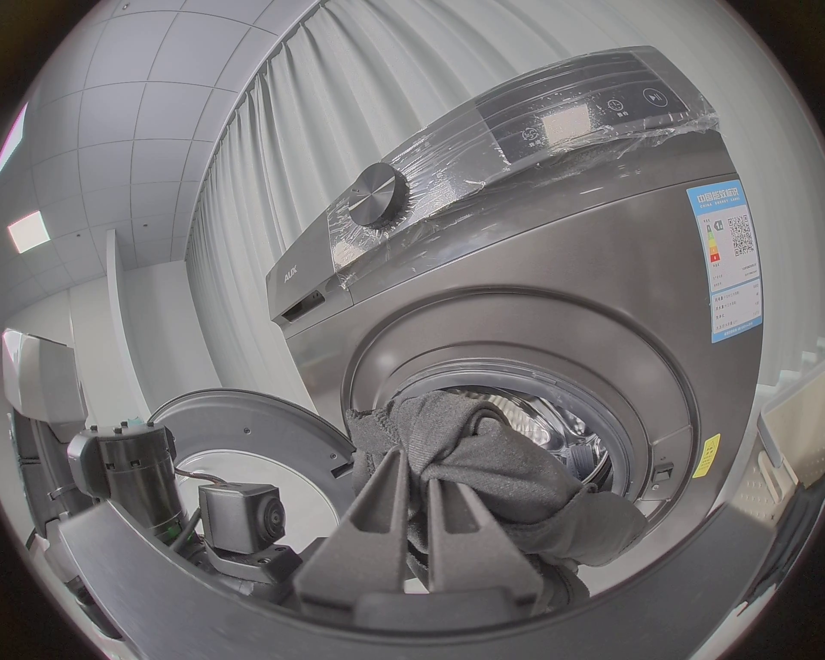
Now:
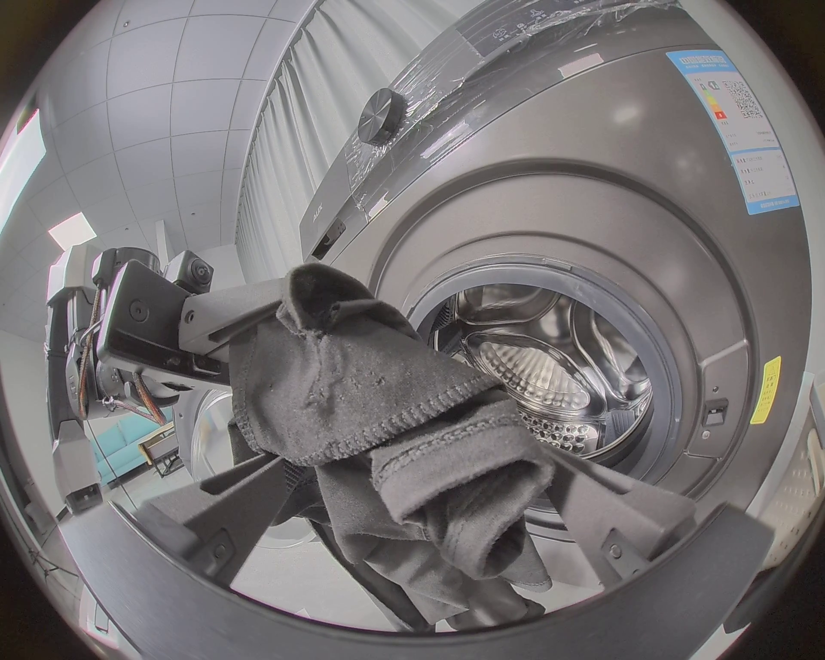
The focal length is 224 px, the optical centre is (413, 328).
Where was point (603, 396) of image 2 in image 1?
[562, 433]
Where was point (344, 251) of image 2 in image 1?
[321, 323]
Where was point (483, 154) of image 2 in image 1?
[488, 271]
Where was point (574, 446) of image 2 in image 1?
hidden
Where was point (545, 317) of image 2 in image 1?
hidden
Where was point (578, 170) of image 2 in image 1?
[576, 302]
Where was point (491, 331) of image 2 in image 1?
hidden
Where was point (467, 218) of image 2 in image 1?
[462, 324]
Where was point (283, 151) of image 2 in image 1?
[245, 172]
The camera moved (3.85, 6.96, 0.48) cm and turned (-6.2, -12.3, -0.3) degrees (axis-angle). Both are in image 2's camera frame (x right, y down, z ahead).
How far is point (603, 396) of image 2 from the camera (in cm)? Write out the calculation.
In image 1: (562, 433)
Lens distortion: too large to triangulate
Depth by eye ≈ 38.2 cm
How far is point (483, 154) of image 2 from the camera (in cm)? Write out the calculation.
In image 1: (488, 271)
Lens distortion: too large to triangulate
Depth by eye ≈ 13.6 cm
